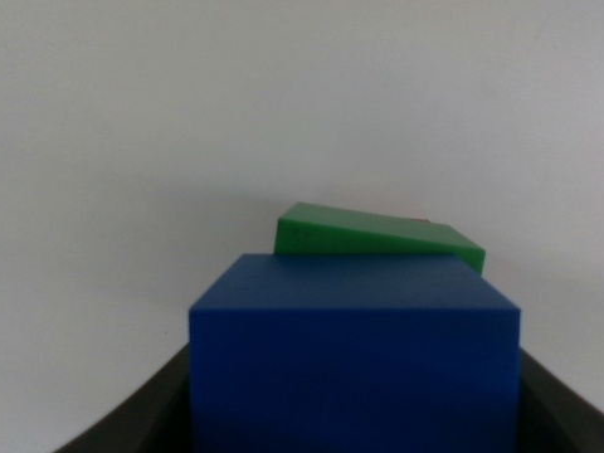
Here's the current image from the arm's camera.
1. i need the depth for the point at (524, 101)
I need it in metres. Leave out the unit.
0.216
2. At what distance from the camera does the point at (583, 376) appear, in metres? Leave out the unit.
0.227
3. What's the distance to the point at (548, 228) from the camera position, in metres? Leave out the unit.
0.222
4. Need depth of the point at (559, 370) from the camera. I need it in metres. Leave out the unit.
0.228
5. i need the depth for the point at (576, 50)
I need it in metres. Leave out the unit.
0.213
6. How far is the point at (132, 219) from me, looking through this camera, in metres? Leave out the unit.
0.228
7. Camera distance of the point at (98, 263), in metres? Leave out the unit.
0.230
